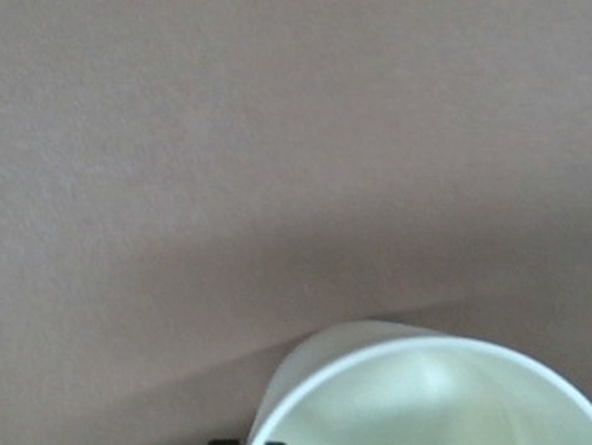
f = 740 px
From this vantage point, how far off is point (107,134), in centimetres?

20.9 cm

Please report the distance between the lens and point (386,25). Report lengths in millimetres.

215 mm

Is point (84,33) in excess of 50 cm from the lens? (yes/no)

No

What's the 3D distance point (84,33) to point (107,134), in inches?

1.2 in

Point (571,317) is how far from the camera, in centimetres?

21.6 cm

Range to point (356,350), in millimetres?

141 mm

